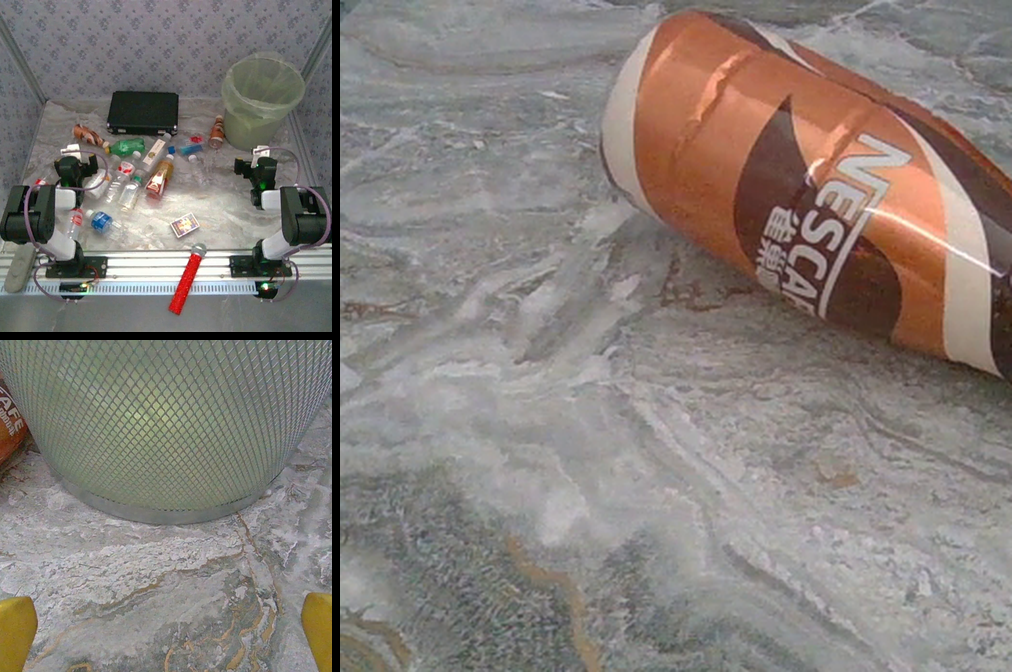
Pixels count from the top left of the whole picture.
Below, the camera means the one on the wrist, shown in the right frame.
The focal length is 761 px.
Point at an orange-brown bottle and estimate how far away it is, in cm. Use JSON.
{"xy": [864, 232], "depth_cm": 16.9}
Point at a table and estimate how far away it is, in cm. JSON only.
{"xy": [438, 387], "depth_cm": 20.7}
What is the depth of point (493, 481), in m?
0.19
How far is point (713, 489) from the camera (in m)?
0.18
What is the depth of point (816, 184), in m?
0.17
